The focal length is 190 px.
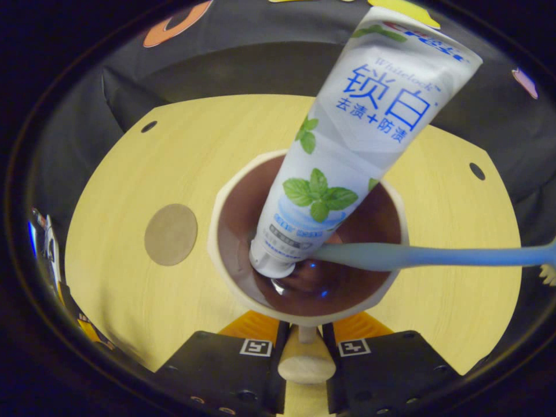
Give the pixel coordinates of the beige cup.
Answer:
[222, 231]

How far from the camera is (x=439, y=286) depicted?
11.9cm

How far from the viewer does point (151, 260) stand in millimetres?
166

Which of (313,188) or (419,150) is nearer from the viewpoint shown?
(313,188)

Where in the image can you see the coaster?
(171, 234)

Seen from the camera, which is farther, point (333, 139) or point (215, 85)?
point (215, 85)

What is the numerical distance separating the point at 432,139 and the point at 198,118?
1.349 feet

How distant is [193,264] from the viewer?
16.0 cm

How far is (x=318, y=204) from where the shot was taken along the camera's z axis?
5.9 cm

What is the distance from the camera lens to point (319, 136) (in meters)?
0.051

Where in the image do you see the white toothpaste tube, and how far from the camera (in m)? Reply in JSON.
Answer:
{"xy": [356, 144], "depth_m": 0.045}

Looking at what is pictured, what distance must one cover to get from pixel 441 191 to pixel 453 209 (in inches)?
1.17

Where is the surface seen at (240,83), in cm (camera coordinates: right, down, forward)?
(-10.3, -32.6, 32.7)

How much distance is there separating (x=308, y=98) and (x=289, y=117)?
0.280 ft

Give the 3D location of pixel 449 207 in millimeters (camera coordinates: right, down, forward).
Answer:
(203, -4, 152)

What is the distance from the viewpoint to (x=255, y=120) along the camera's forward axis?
0.814ft

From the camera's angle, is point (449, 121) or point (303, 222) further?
point (449, 121)

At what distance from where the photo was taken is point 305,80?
0.953 ft

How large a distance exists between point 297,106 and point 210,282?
0.299m

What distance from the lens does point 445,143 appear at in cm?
20.2

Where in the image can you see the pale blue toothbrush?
[442,256]
